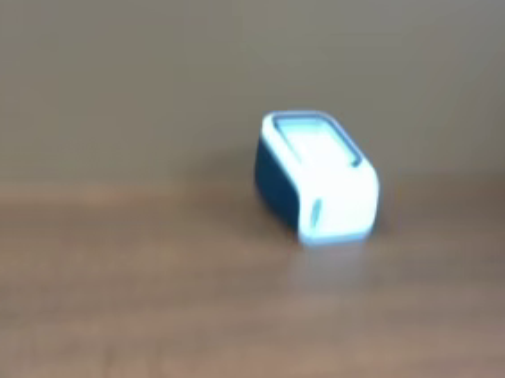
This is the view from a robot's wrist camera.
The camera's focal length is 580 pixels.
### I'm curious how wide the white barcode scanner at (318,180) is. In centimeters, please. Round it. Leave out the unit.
12

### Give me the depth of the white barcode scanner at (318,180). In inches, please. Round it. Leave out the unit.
21

